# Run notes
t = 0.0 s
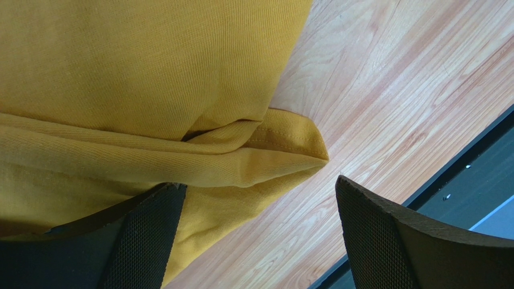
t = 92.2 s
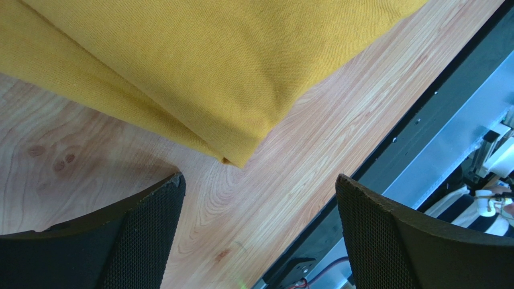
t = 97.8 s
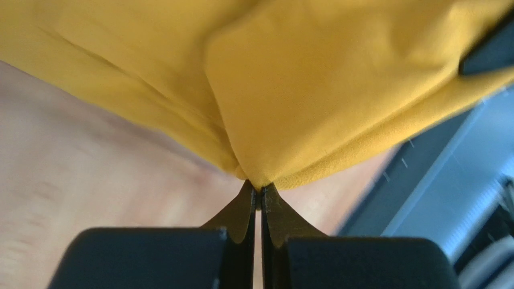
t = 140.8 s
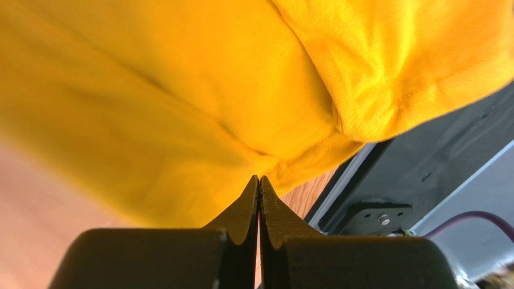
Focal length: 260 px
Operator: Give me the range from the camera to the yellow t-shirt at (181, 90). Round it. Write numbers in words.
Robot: thirteen centimetres
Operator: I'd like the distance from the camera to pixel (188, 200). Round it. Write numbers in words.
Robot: eighteen centimetres
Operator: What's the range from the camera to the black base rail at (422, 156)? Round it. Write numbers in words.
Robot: twenty-one centimetres
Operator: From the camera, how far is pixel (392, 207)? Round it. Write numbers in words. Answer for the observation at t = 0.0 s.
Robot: ten centimetres
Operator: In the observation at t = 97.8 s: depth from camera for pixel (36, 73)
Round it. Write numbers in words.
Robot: eighteen centimetres
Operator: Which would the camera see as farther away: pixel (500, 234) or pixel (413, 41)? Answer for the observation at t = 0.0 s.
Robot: pixel (500, 234)
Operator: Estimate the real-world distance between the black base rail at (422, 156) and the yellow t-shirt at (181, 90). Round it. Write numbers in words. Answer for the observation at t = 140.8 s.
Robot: nineteen centimetres
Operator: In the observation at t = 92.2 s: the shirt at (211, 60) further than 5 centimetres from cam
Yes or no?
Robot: yes
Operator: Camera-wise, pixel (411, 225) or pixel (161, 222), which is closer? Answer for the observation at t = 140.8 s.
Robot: pixel (161, 222)
